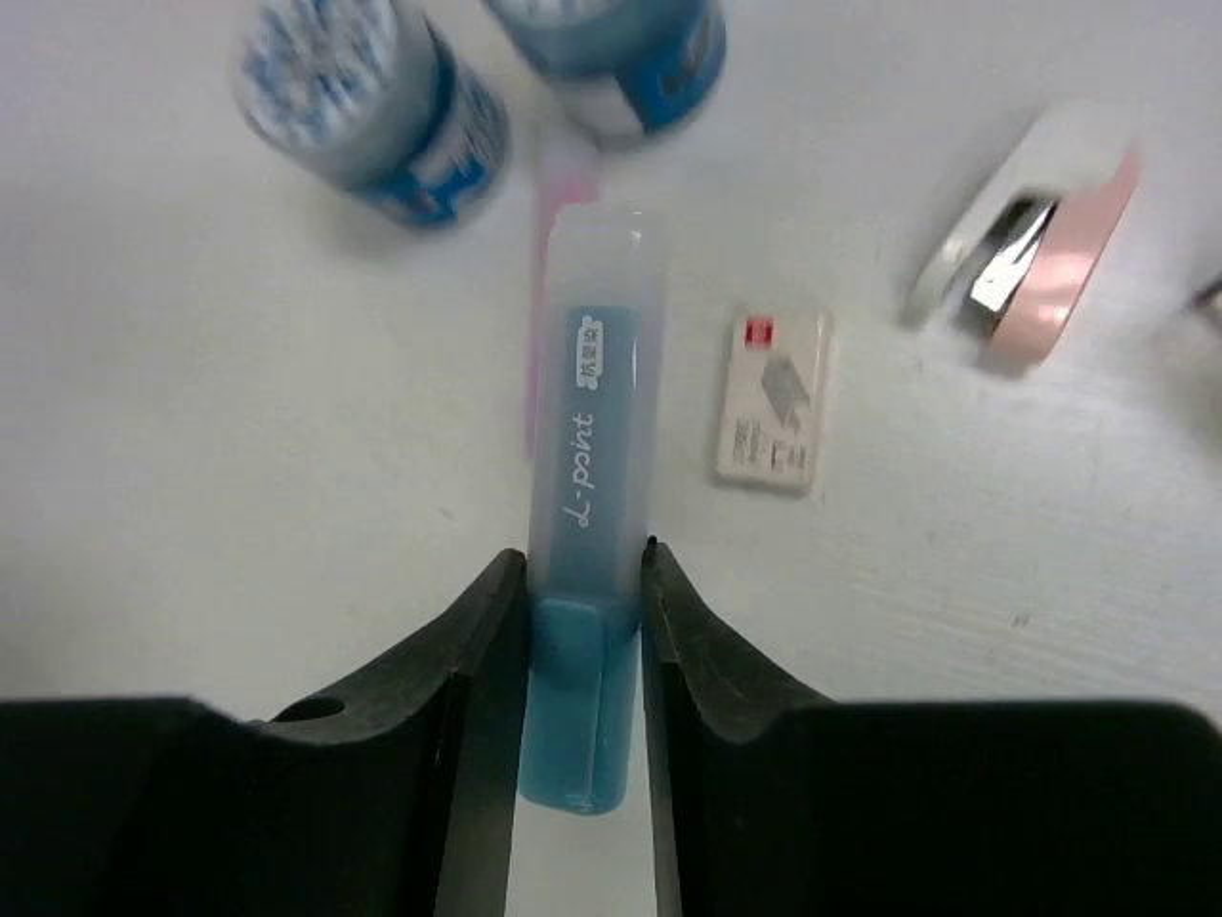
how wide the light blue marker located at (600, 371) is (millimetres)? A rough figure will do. 20 millimetres
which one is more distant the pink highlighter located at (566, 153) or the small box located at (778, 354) the pink highlighter
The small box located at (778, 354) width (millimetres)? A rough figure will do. 29 millimetres
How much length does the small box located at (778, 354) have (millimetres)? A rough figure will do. 54 millimetres
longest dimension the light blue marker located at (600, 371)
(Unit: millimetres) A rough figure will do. 106 millimetres
